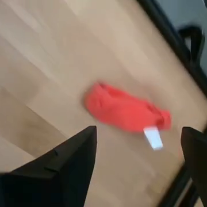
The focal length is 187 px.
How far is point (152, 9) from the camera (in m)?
0.34
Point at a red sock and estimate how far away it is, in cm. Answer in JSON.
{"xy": [125, 114], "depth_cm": 29.5}
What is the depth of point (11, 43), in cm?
24.6
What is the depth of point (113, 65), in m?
0.32
